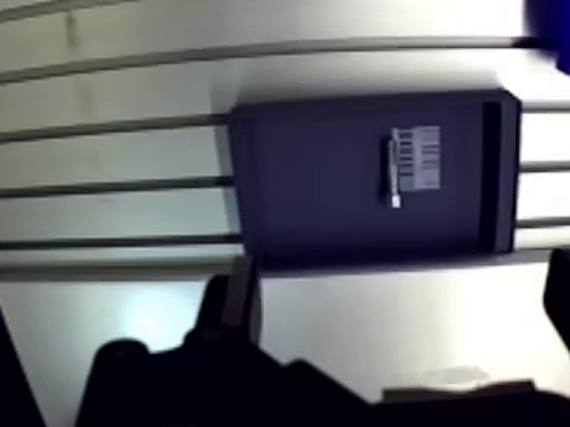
Give the 3D distance separating the surface at (420, 387) and the surface at (41, 101). -> Roughly 16.3 in.
Please tell me whether the surface at (469, 356) or the surface at (474, 179) is farther from the camera. -> The surface at (469, 356).
is the surface at (41, 101) more distant from the lens than the surface at (420, 387)
Write 1 for yes and 0 for no. -> 0
how far away is the surface at (288, 107) from the camera in this shot -> Roughly 16.2 in.
Need depth of the surface at (392, 128) from the camera. -> Roughly 17.0 in.
How far is the surface at (511, 27) from me, looking through this camera? -> Roughly 15.7 in.
